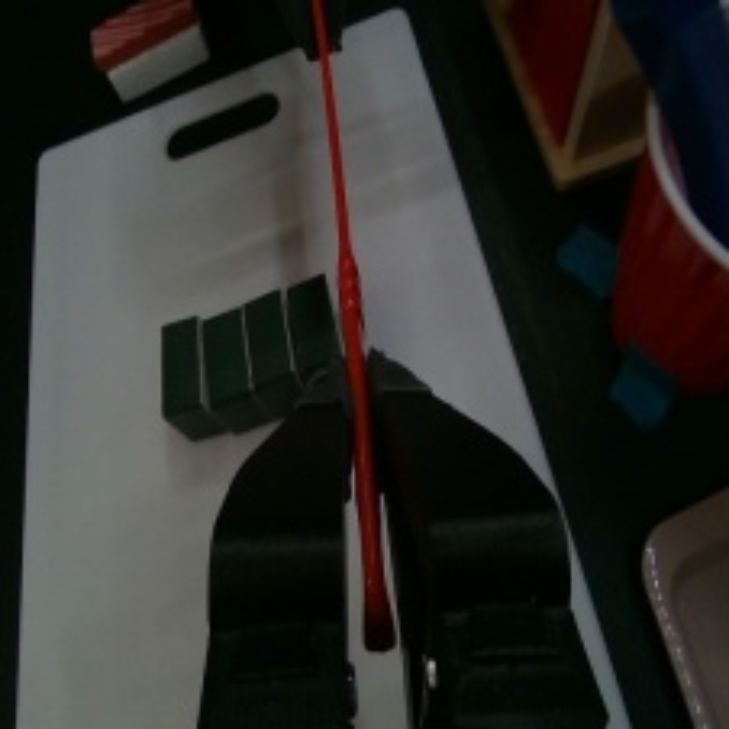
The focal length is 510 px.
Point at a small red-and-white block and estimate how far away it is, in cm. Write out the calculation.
Location: (156, 40)
Edge pixels: (98, 70), (198, 17)
Span in pixels = √((198 - 98)² + (70 - 17)²) = 113 px
True span ≈ 6.8 cm
Depth = focal length · true span / span in pixels = 510 · 6.8 / 113 = 30.7 cm
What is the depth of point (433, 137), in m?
0.29
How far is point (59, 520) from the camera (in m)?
0.25
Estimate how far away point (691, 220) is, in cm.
15.5
